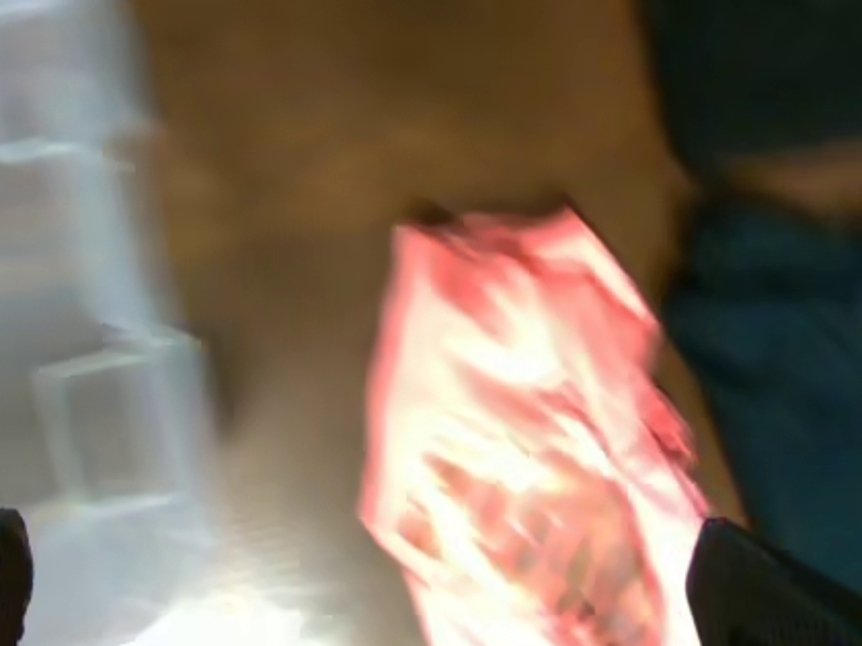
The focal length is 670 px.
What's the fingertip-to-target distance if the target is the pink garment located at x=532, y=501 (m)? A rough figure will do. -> 0.21 m.
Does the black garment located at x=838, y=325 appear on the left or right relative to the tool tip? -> Right.
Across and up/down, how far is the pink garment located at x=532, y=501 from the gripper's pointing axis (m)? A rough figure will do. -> Right: 0.07 m and down: 0.12 m.
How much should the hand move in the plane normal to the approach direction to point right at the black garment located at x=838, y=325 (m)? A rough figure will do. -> Right: 0.22 m and down: 0.06 m.
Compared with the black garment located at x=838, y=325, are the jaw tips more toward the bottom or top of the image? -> Bottom.
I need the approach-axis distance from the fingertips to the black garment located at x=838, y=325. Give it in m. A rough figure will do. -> 0.21 m.
